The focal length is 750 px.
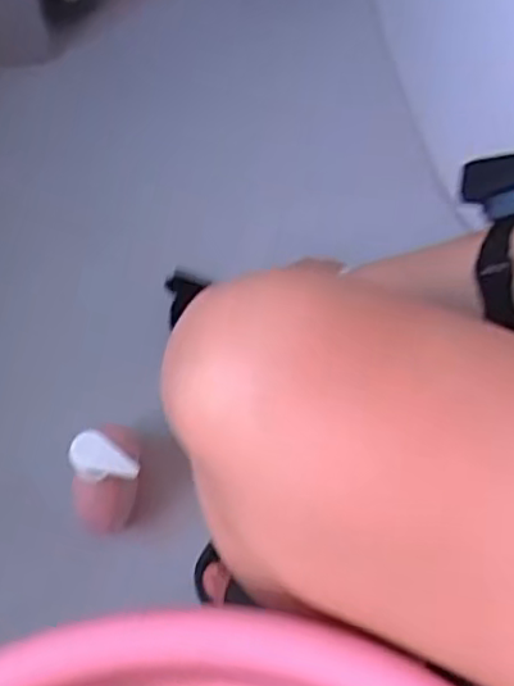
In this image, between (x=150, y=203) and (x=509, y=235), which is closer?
(x=509, y=235)

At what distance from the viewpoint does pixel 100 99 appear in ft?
3.94

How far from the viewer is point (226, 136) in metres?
1.33

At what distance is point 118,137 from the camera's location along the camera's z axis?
1257 millimetres

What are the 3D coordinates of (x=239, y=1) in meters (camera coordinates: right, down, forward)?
(-0.031, -0.564, 1.214)

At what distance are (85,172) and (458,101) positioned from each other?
61.3cm

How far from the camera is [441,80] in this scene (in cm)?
115.3

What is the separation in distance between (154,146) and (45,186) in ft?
0.69

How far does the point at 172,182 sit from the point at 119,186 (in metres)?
0.10

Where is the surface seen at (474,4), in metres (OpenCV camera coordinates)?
(0.285, -0.450, 1.010)

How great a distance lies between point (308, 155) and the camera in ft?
4.36

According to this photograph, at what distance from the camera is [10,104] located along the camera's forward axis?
1.08 meters

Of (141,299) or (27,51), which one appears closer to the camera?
(27,51)

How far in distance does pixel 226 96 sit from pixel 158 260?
1.049ft

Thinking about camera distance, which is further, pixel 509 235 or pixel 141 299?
pixel 141 299

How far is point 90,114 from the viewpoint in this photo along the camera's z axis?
1.20 metres

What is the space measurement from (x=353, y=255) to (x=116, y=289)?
448mm

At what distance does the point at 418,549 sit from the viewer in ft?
1.11

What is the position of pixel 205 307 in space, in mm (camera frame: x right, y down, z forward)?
(-24, -17, 348)

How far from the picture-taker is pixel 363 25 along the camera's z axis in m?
1.21

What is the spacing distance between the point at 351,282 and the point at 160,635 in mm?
187

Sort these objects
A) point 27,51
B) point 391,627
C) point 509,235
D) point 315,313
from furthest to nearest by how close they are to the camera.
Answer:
1. point 27,51
2. point 509,235
3. point 391,627
4. point 315,313

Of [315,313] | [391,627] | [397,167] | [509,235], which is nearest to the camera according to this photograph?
[315,313]
